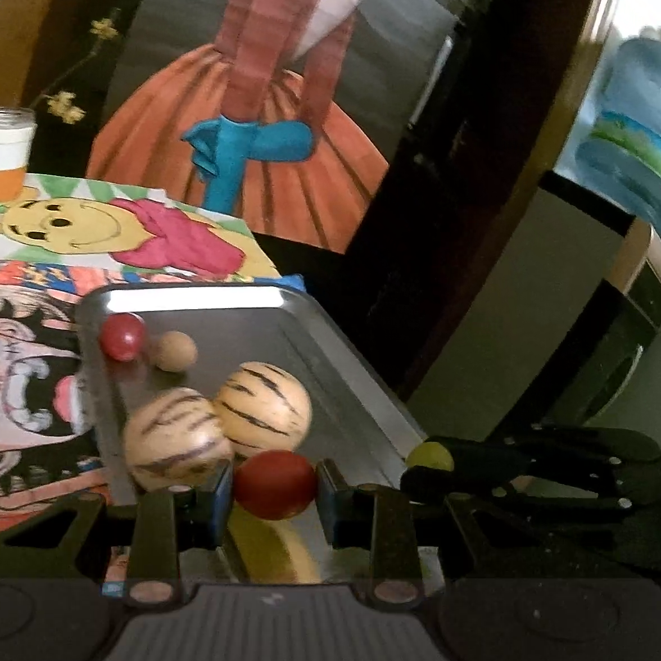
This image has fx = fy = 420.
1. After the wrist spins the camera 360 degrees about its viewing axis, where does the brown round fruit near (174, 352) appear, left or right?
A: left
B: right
A
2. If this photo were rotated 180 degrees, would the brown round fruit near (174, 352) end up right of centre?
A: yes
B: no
A
